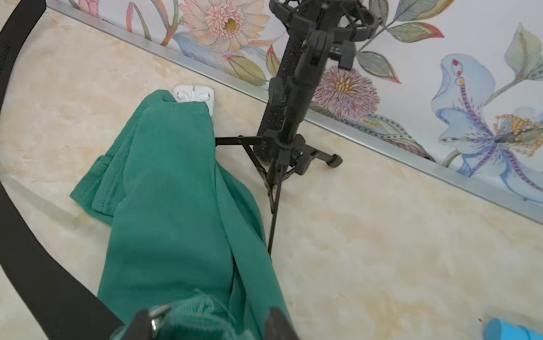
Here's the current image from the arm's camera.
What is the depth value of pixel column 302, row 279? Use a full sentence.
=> Relative to the camera, pixel column 302, row 279 sits at a depth of 0.363 m.
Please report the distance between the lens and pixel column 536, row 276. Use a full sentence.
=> The z-distance from the camera to pixel column 536, row 276 is 0.423 m.
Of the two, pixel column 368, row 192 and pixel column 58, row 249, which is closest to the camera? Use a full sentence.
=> Of pixel column 368, row 192 and pixel column 58, row 249, the one in front from the camera's view is pixel column 58, row 249.
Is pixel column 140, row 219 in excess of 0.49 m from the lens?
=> No.
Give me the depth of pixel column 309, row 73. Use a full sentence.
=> The camera depth at pixel column 309, row 73 is 0.259 m.
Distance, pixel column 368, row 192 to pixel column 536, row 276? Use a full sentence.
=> A straight line from pixel column 368, row 192 to pixel column 536, row 276 would be 0.177 m long.
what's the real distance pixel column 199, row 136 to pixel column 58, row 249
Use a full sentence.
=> The segment joining pixel column 199, row 136 and pixel column 58, row 249 has a length of 0.181 m.
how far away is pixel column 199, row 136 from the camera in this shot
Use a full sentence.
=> The z-distance from the camera to pixel column 199, row 136 is 0.357 m.
